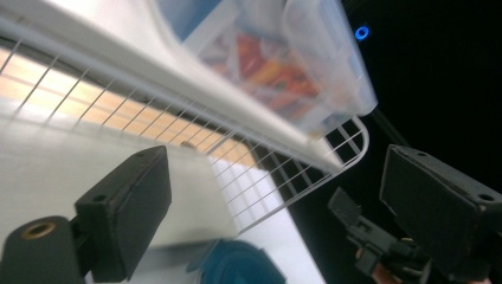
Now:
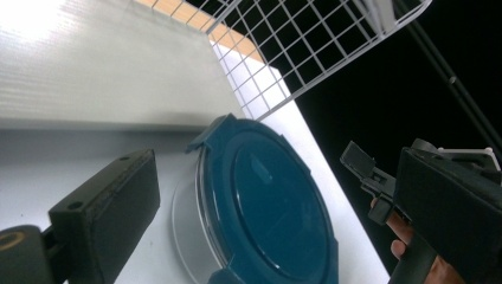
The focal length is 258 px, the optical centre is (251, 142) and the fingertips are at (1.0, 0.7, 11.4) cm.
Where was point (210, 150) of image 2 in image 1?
[204, 274]
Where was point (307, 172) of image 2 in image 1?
[282, 282]
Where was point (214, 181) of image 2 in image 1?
out of view
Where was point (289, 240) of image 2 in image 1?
out of view
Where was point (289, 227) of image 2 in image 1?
out of view
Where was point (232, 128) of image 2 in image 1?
[222, 250]
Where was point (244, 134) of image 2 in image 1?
[232, 253]
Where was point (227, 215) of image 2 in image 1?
out of view
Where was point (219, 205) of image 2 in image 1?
out of view
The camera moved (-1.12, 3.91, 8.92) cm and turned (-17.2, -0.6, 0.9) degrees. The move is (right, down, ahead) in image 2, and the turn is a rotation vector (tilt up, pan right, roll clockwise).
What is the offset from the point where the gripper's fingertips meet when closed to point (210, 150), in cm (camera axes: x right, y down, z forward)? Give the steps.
In image 1: (204, 274)
Lens distortion: small
Without the rotation = (204, 274) rotated by (17.2, 0.6, -0.9) degrees = (213, 187)
Shift in y = 187 − 150 = 37 px
Pixels from centre = 187 − 142 = 45 px
Depth = (focal length × move down − pixels from centre × move ahead) ÷ shift = (258 × 3.91 − 45 × 8.92) ÷ 37 = (1008.78 − 401.4) ÷ 37 = 607.38 ÷ 37 = 16.4 cm
Right of the camera = (x − centre x) × depth ÷ focal length = (210 − 251) × 16.4 ÷ 258 = -2.6 cm
Down from the camera = (y − centre y) × depth ÷ focal length = (150 − 142) × 16.4 ÷ 258 = 0.5 cm
Offset = (right, down, depth) − fingertips = (-2.6, 0.5, 16.4) − (1.0, 0.7, 11.4) = (-3.6, -0.2, 5.0) cm
Between the fingers? no
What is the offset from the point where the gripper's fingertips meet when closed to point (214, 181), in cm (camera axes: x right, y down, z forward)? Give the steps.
In image 1: out of view, so can't triangulate
Depth ≈ 14.9 cm
Right of the camera = (x − centre x) × depth ÷ focal length = (214 − 251) × 14.9 ÷ 258 = -2.1 cm
Down from the camera = (y − centre y) × depth ÷ focal length = (181 − 142) × 14.9 ÷ 258 = 2.3 cm
Offset = (right, down, depth) − fingertips = (-2.1, 2.3, 14.9) − (1.0, 0.7, 11.4) = (-3.1, 1.6, 3.5) cm
Between the fingers? no
